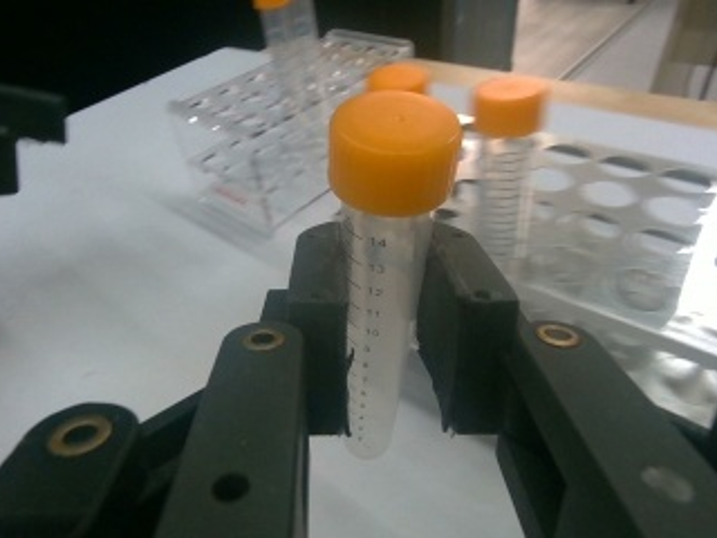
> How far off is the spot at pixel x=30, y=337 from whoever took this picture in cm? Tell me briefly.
Close to 26.1 centimetres.
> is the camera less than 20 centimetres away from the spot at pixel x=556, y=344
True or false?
true
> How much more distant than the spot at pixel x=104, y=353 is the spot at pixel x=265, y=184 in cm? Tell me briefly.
4.0 centimetres behind.
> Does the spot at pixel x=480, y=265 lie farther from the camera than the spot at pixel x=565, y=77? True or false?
false
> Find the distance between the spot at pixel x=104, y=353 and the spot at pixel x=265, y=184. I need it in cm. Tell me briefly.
It's about 12.7 centimetres.
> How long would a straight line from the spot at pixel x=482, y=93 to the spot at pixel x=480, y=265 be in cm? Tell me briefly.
I get 7.6 centimetres.
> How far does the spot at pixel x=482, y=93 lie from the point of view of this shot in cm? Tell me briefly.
It's 14.0 centimetres away.
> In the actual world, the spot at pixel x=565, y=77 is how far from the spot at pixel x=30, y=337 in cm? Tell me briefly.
They're about 229.9 centimetres apart.
